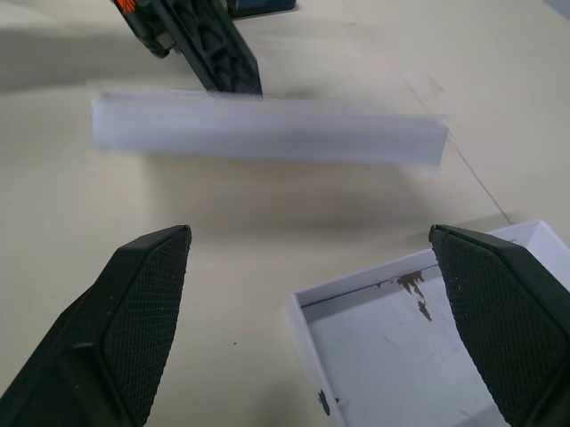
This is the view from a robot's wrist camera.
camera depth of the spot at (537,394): 6.1 centimetres
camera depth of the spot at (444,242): 9.5 centimetres
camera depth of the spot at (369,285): 19.9 centimetres
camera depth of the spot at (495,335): 7.2 centimetres
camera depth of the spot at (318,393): 16.0 centimetres
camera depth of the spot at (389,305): 19.5 centimetres
